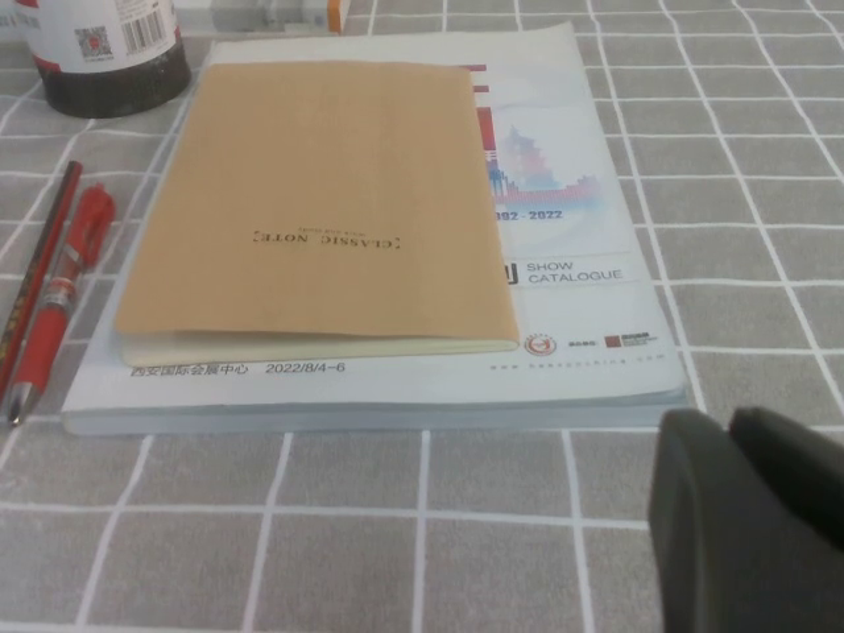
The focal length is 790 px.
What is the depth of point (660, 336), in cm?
29.6
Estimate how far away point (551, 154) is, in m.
0.390
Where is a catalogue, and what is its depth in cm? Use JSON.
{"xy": [567, 198], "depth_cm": 36.3}
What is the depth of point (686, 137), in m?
0.425
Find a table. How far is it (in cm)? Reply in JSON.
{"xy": [397, 555], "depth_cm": 24.3}
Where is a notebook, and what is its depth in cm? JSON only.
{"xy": [318, 212], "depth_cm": 33.3}
